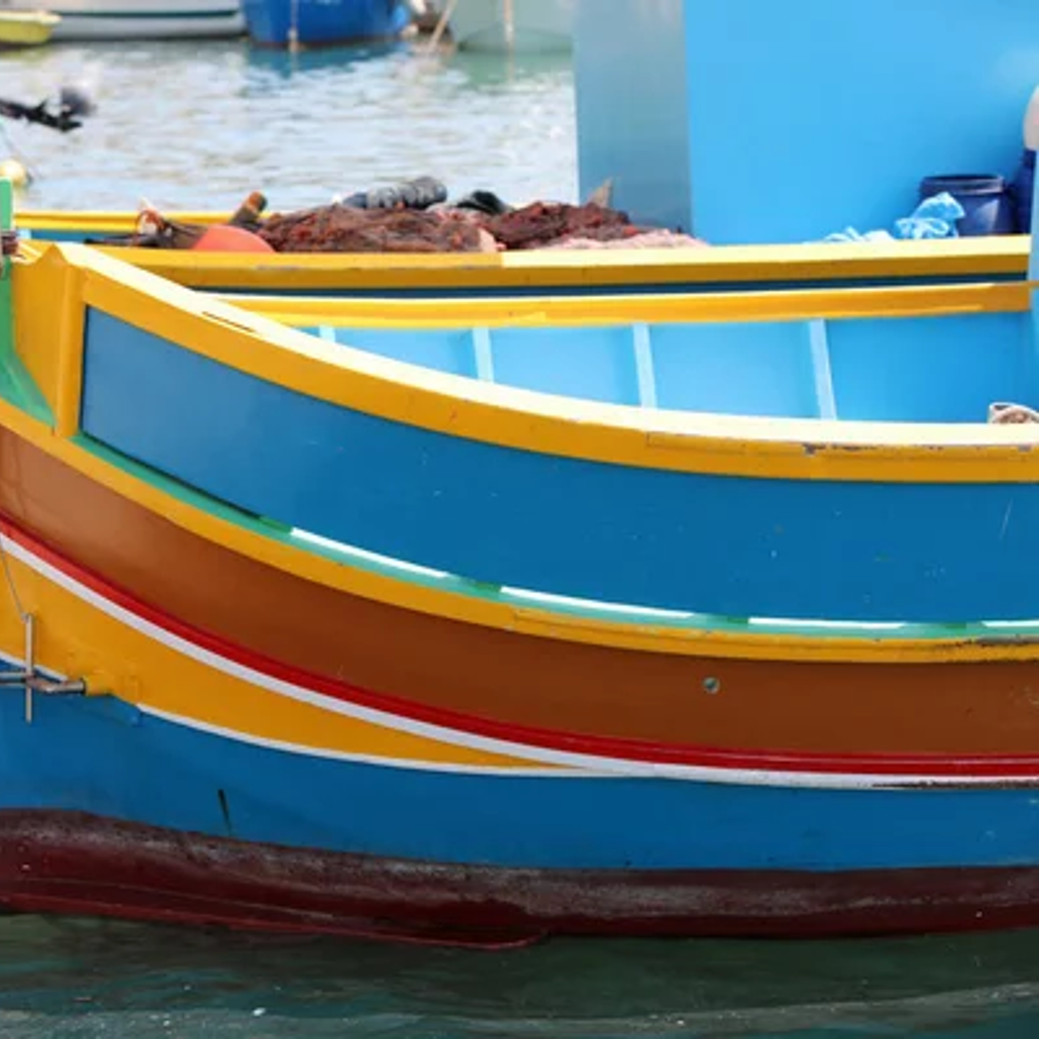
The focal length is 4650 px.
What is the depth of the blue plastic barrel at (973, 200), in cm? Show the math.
Endpoints: (919, 201), (1011, 201)
Actual size ≈ 30.4 cm
Apparent size = 1011 - 919 = 92 px
Depth = focal length * actual size / apparent size = 4650 * 30.4 / 92 = 1536.5 cm
